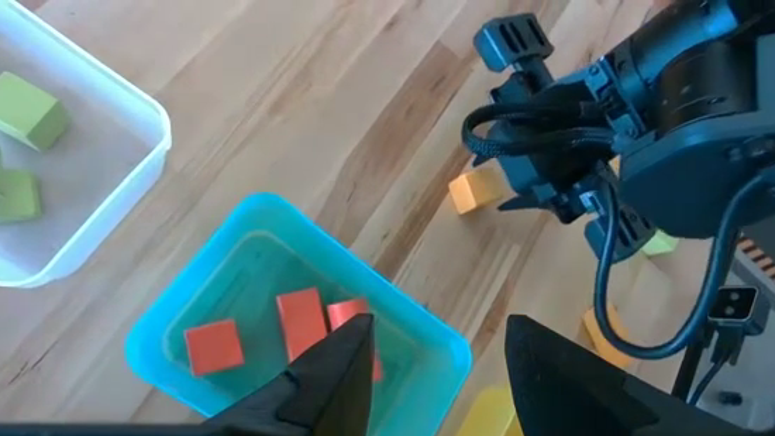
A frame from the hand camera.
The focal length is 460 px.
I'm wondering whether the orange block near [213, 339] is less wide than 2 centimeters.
nope
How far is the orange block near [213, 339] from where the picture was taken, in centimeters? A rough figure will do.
29
